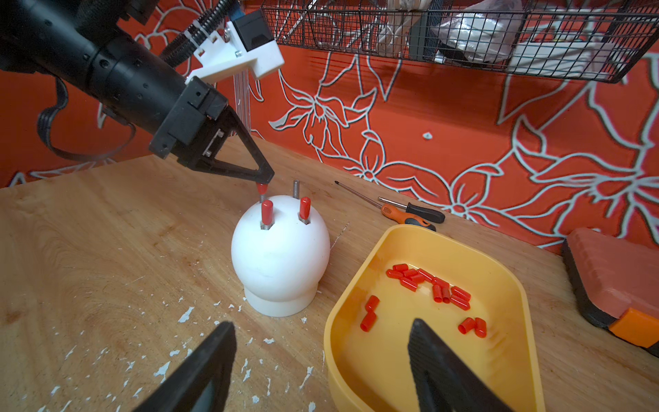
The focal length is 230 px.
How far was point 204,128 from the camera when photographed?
0.216 metres

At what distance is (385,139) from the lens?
1.928 ft

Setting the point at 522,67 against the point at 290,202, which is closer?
the point at 290,202

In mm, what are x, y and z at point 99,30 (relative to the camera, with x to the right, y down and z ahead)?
(-174, -124, 179)

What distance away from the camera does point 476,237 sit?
45.2cm

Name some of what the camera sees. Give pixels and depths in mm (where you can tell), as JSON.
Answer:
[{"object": "white dome", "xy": [281, 256], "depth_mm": 237}, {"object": "loose sleeves", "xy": [437, 294], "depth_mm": 318}, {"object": "single red sleeve", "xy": [262, 189]}]

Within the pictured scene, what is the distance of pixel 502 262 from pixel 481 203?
149 mm

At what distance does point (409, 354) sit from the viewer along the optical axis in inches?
3.76

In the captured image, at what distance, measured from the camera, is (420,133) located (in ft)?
1.757

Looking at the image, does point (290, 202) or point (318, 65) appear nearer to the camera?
point (290, 202)

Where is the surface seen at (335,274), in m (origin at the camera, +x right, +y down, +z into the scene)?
(0.020, 0.103, 0.345)

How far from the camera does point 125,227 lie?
0.382 metres

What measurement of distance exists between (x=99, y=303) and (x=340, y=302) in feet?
0.928

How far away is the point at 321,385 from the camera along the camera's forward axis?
8.91 inches

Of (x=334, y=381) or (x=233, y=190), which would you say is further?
(x=233, y=190)

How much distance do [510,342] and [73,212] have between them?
0.656 m

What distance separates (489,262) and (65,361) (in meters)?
0.479

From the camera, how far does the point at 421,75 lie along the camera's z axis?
49.8 cm
